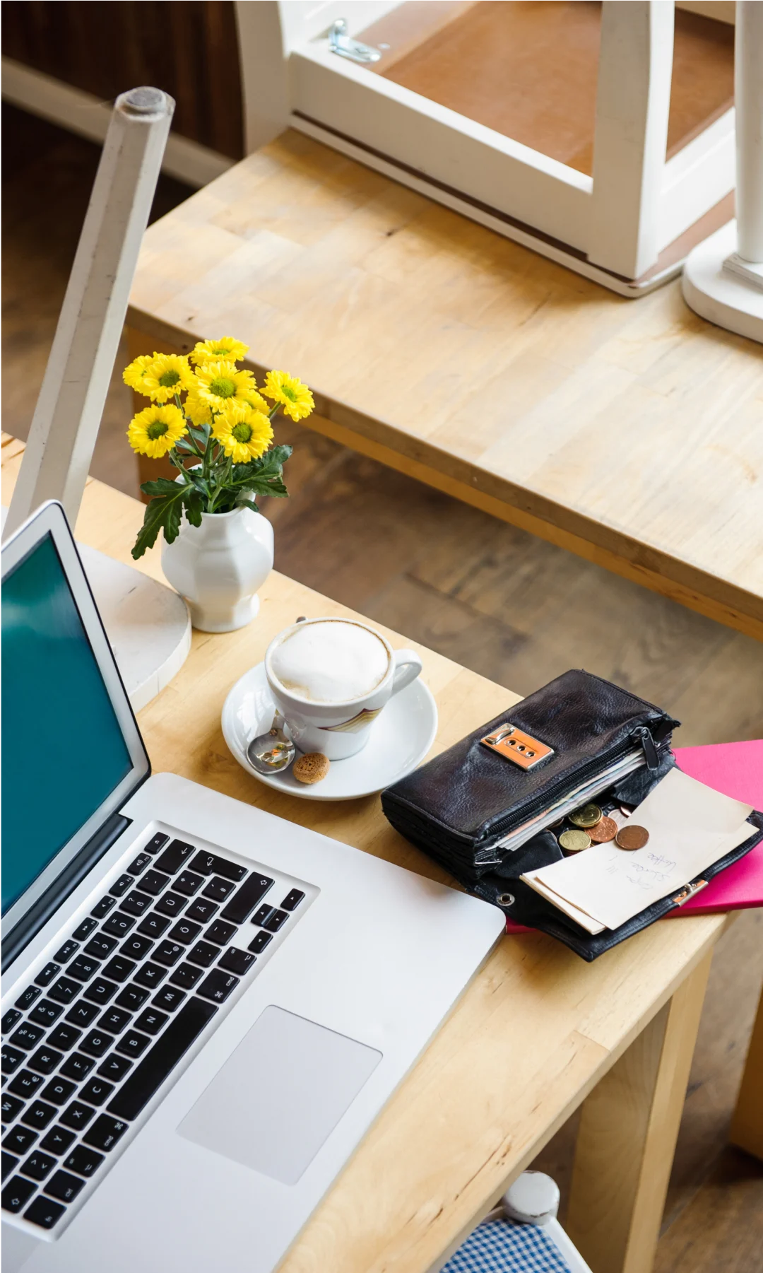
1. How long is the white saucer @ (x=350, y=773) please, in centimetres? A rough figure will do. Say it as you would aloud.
Thirteen centimetres.
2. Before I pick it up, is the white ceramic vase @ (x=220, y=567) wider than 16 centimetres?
No.
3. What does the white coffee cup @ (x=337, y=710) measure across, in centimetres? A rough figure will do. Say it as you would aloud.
Nine centimetres.
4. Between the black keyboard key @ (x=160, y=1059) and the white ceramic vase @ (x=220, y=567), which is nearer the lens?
The black keyboard key.
